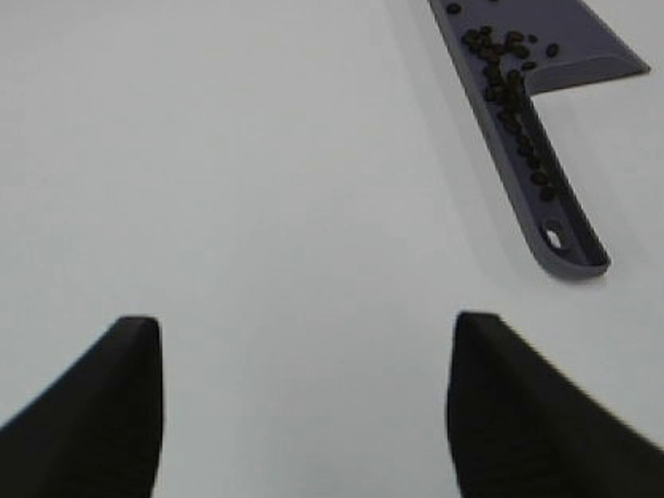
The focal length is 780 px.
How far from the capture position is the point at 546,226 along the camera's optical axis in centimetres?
44.3

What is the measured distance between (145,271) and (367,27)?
23.9cm

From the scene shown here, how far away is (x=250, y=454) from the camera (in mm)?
382

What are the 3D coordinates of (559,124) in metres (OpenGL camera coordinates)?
(0.141, 0.077, -0.487)

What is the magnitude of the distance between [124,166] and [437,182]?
0.640ft

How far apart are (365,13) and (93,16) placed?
20.7cm

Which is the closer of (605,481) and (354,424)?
(605,481)

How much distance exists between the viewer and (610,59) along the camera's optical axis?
500 millimetres

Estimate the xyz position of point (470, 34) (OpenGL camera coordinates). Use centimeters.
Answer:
(9.3, 14.3, -51.7)

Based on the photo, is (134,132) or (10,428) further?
(134,132)

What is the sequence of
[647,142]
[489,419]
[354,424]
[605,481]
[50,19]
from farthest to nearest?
[50,19] → [647,142] → [354,424] → [489,419] → [605,481]

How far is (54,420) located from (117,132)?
1.459 feet

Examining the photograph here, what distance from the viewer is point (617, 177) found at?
1.514 ft

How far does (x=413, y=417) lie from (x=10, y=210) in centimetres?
27.1

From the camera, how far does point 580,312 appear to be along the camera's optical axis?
415 mm

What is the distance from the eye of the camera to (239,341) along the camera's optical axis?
0.417m

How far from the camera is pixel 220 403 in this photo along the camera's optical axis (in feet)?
1.306

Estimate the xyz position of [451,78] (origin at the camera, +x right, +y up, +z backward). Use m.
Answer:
(0.079, 0.113, -0.516)

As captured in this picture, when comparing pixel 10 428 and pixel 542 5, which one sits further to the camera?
pixel 542 5

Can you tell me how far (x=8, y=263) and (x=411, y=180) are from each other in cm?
24.0

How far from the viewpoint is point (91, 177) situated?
48.7cm

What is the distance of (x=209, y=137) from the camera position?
1.640 ft

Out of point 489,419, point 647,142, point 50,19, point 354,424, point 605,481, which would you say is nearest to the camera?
point 605,481
